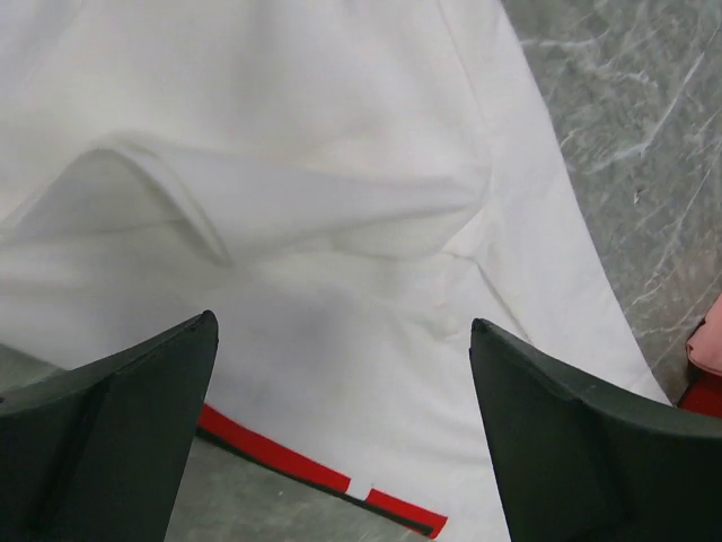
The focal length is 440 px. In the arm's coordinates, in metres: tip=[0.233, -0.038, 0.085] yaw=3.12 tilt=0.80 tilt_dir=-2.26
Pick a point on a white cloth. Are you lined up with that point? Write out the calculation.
White cloth: pixel (334, 175)
Going straight down, the gripper lands at: (259, 271)
Error right in the picture ≈ 0.040 m
Error up in the picture ≈ 0.045 m
Picture right, in the arm's axes = (cos(yaw), sin(yaw)) = (cos(3.12), sin(3.12)) = (-1.000, 0.022)
Picture up, in the arm's axes = (-sin(yaw), cos(yaw)) = (-0.022, -1.000)
Move = error right × picture right + error up × picture up = 0.040 × (-1.000, 0.022) + 0.045 × (-0.022, -1.000) = (-0.041, -0.044) m
Target = tip + move = (0.233, -0.038) + (-0.041, -0.044) = (0.192, -0.082) m
Distance to move = √((-0.041)² + (-0.044)²) = 0.060 m
Lined up (within 0.02 m)? 0.060 ≥ 0.02, so no
